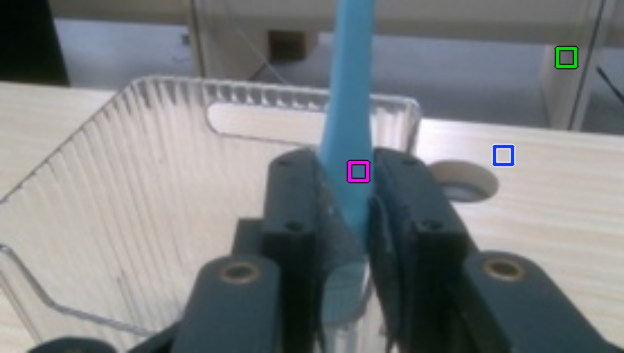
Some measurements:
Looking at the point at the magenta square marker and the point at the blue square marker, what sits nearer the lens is the point at the magenta square marker.
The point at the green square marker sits 5.0 ft from the camera.
